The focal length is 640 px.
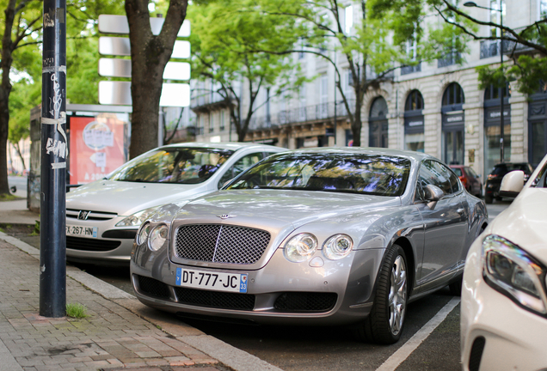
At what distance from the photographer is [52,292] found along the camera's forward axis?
452cm

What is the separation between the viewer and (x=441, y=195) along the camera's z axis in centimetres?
528

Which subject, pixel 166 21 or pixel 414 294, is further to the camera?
pixel 166 21

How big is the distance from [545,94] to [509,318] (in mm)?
29005

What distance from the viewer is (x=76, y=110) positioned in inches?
561

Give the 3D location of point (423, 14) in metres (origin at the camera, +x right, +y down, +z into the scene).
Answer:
(4.72, -5.40, 20.20)

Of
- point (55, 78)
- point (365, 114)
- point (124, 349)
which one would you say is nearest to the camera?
point (124, 349)

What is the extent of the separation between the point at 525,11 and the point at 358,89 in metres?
9.64

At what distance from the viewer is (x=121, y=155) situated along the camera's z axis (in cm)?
1520

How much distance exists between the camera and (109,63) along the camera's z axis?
1201 centimetres

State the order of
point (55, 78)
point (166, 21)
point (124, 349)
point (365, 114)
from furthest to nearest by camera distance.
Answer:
point (365, 114) > point (166, 21) > point (55, 78) > point (124, 349)

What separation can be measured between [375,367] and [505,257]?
5.30 feet

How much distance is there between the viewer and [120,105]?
13.7m

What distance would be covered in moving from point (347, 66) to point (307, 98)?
7.01 meters

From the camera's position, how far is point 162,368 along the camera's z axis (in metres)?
3.44

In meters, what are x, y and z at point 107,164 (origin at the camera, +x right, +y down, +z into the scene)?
(-3.86, -0.49, 14.99)

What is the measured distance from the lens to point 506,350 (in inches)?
95.9

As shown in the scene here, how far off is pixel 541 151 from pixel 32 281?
90.9 ft

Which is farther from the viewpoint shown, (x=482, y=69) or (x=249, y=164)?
(x=482, y=69)

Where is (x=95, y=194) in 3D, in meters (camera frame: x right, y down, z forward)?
(-2.04, 0.10, 7.39)

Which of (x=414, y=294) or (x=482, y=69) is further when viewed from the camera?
(x=482, y=69)

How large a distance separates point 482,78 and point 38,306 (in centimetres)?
2168

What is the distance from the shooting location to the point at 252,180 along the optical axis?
19.1 feet
